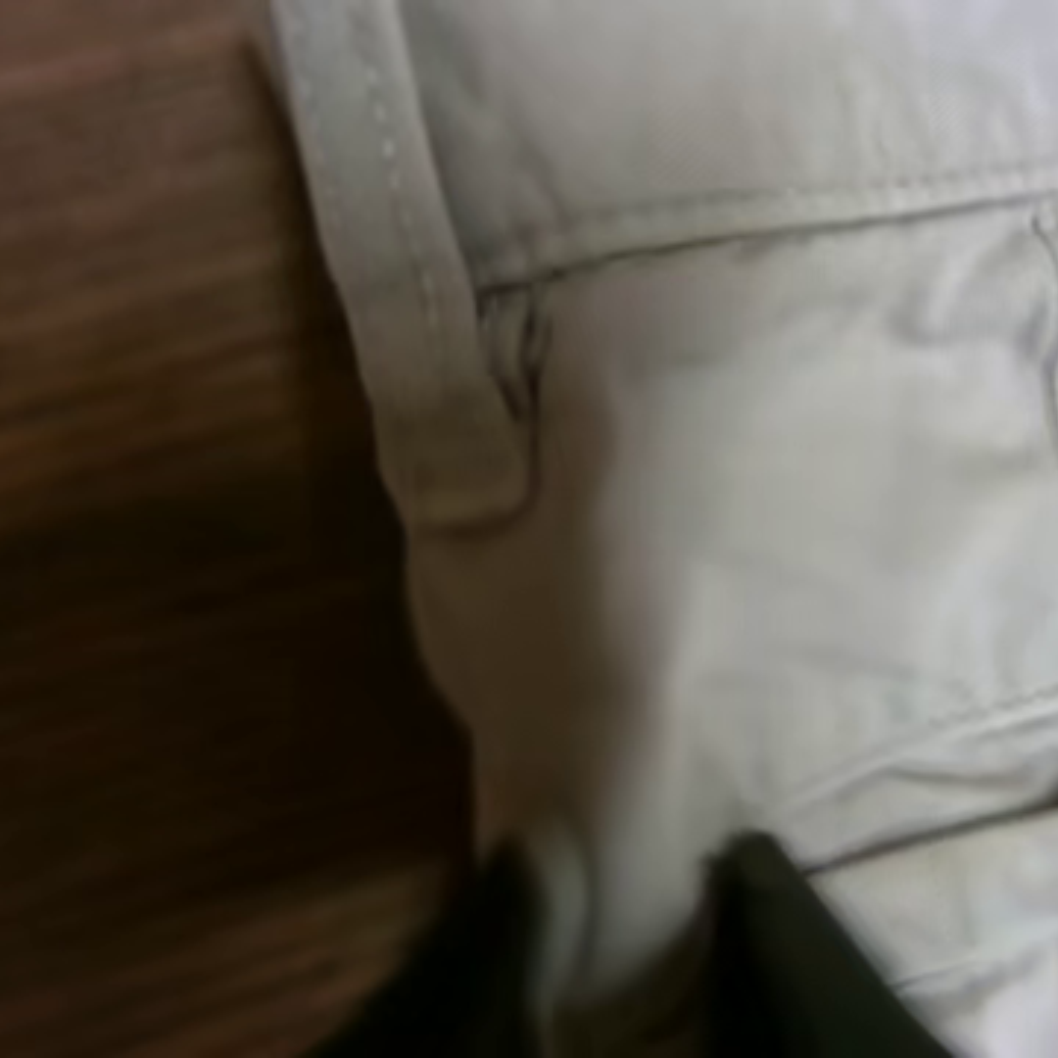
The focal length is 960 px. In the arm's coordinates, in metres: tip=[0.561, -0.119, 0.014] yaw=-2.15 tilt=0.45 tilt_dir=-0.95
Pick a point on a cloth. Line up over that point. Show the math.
Cloth: pixel (971, 348)
Going straight down, the gripper lands at: (643, 870)
Gap right in the image ≈ 0.040 m
Gap up in the image ≈ 0.055 m
Image right, in the arm's axes = (cos(yaw), sin(yaw)) = (cos(-2.15), sin(-2.15)) = (-0.547, -0.837)
Image up, in the arm's axes = (-sin(yaw), cos(yaw)) = (0.837, -0.547)
Move = gap right · image right + gap up · image up = 0.040 · (-0.547, -0.837) + 0.055 · (0.837, -0.547) = (0.024, -0.064) m
Goal = tip + move = (0.561, -0.119) + (0.024, -0.064) = (0.585, -0.183) m
Length of the move = √(0.024² + (-0.064)²) = 0.068 m
Lined up to begin with (within 0.02 m)? 0.068 ≥ 0.02, so no
